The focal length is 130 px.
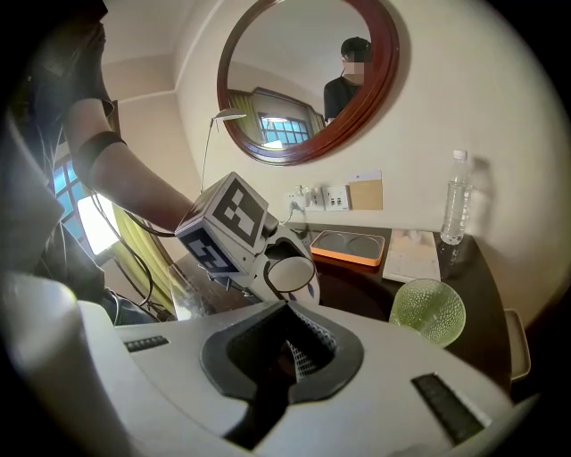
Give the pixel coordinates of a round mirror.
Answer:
(308, 76)

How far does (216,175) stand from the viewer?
0.911 meters

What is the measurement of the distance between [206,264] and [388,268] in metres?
0.308

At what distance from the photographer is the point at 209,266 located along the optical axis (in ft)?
0.411

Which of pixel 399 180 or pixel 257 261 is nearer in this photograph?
pixel 257 261

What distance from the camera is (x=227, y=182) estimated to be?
112mm

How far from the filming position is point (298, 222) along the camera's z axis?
0.616 metres

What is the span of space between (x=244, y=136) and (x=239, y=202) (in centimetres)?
62.2

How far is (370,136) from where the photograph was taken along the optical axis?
0.940 feet

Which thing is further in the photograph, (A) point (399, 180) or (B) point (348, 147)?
(B) point (348, 147)

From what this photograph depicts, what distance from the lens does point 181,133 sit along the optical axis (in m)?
0.911

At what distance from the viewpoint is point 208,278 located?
1.302 feet

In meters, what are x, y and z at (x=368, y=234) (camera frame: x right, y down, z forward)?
(0.249, 0.009, 0.380)

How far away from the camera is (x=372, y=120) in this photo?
262 millimetres

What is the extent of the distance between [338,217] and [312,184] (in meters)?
0.156

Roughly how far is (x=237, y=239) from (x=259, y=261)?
6.1 cm

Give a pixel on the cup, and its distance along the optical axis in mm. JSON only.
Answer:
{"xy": [287, 273], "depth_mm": 211}

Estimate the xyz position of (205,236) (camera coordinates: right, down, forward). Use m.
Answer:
(-0.066, 0.004, 0.097)

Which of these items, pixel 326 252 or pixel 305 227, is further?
pixel 305 227
